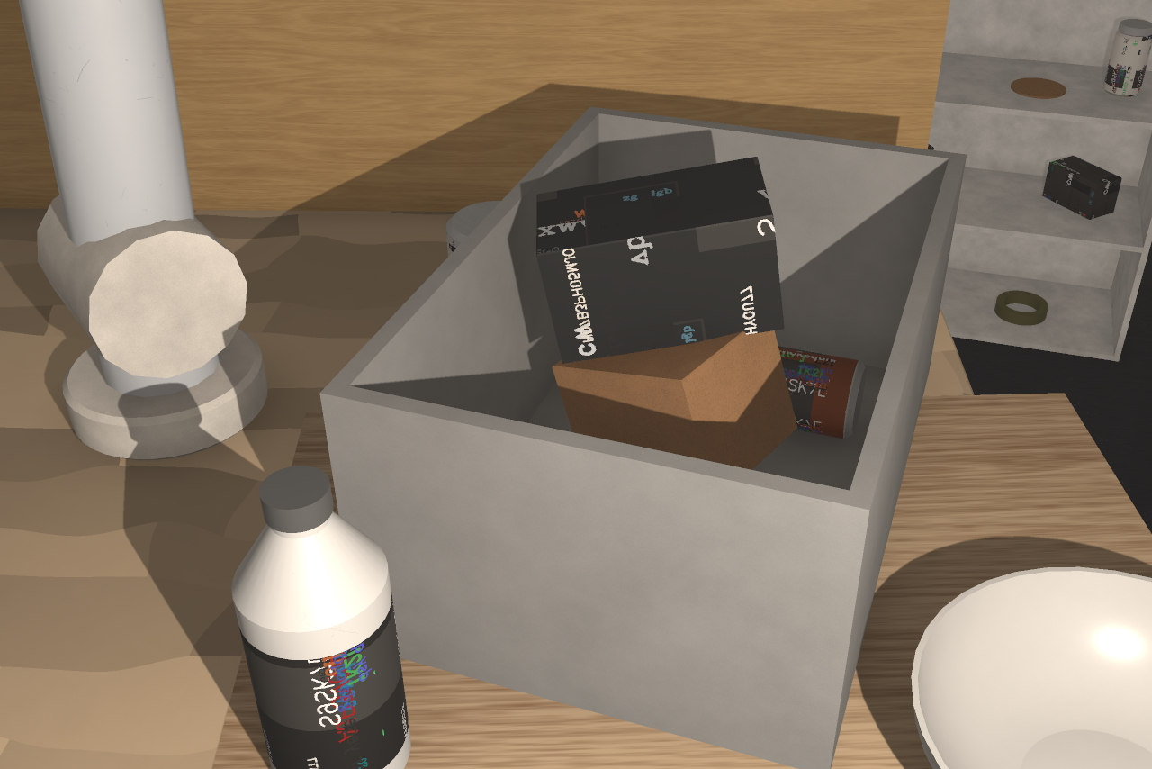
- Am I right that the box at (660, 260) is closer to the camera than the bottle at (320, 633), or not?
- No.
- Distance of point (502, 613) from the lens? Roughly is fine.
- 634 millimetres.
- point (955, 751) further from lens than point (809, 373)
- No.
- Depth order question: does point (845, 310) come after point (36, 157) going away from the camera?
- No.
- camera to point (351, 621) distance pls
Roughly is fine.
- 544 millimetres.
